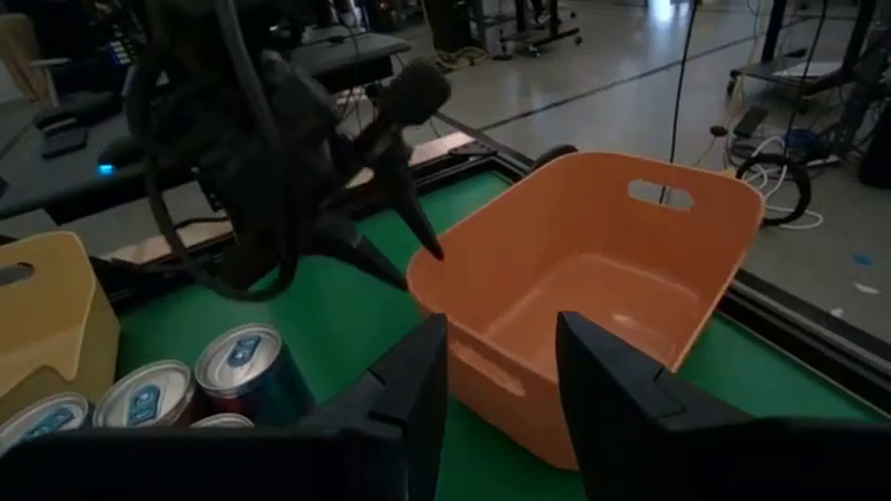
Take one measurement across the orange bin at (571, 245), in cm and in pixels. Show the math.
Actual size ≈ 28.3 cm
Opposite edges: (458, 398), (691, 168)
Size in pixels = sqrt((691 - 458)^2 + (398 - 168)^2) = 327 px
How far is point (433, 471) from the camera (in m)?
0.085
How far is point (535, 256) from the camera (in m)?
0.471
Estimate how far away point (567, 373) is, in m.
0.093
